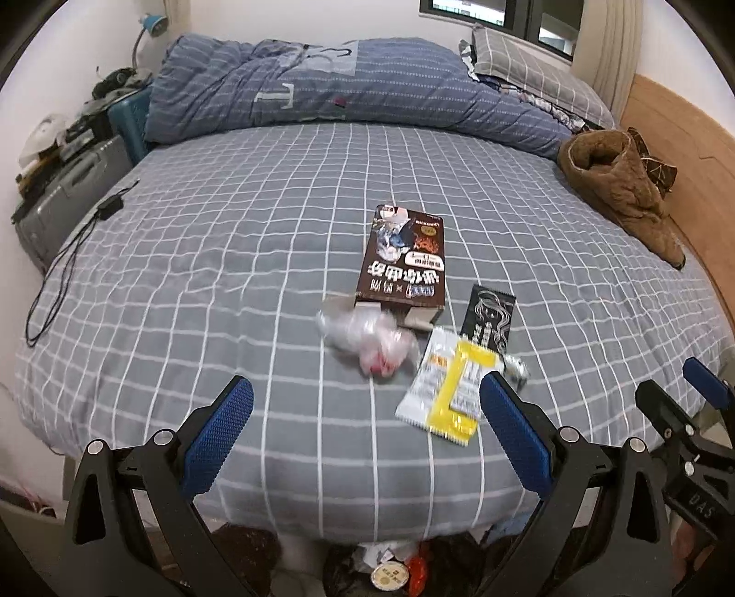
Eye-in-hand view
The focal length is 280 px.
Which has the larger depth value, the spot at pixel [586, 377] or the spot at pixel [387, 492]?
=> The spot at pixel [586, 377].
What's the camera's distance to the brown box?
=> 0.304 metres.
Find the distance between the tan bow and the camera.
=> This image doesn't seem to have a tan bow in it.
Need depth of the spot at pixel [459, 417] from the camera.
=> 0.229 metres.
